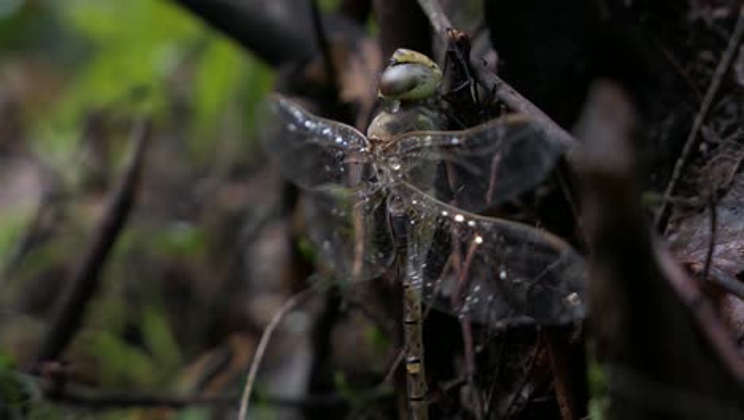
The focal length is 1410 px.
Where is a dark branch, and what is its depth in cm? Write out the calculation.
Position in the image: (94, 255)
Opposite edges: (46, 360), (148, 121)
Span in pixels = √((148 - 46)² + (360 - 121)²) = 260 px
Actual span ≈ 7.8 cm
Depth = focal length × actual span / span in pixels = 1410 × 7.8 / 260 = 42.3 cm
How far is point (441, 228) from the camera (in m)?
0.296
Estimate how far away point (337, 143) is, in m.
0.314
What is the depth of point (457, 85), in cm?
28.6
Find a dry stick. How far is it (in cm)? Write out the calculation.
Position in the image: (177, 403)
Opposite edges: (50, 396), (380, 393)
Span in pixels = √((380 - 50)² + (396 - 393)²) = 330 px
Actual span ≈ 9.3 cm
Depth = focal length × actual span / span in pixels = 1410 × 9.3 / 330 = 39.7 cm
